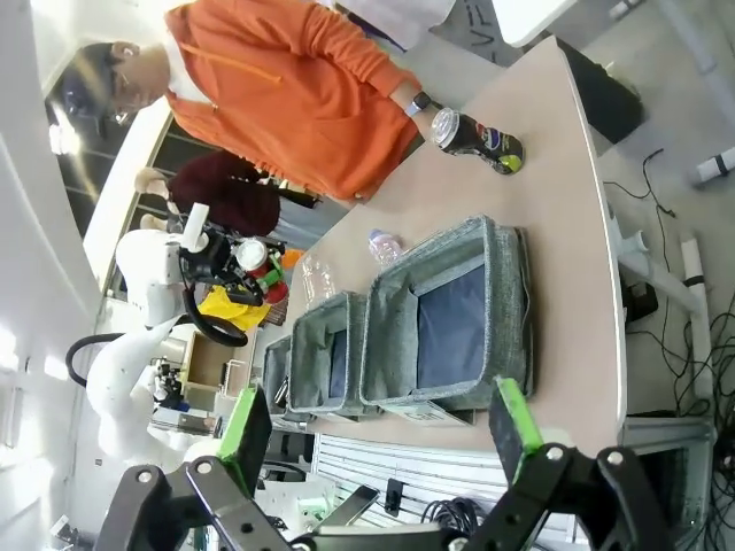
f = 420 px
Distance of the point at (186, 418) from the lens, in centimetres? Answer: Close to 563.9 centimetres.
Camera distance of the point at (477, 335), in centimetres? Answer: About 54.6 centimetres from the camera.
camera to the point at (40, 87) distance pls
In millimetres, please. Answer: About 1897 millimetres from the camera.
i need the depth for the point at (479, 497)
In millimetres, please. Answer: The point at (479, 497) sits about 630 millimetres away.
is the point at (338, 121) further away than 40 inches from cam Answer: No
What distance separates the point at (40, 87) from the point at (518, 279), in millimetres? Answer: I'd say 3021 millimetres.
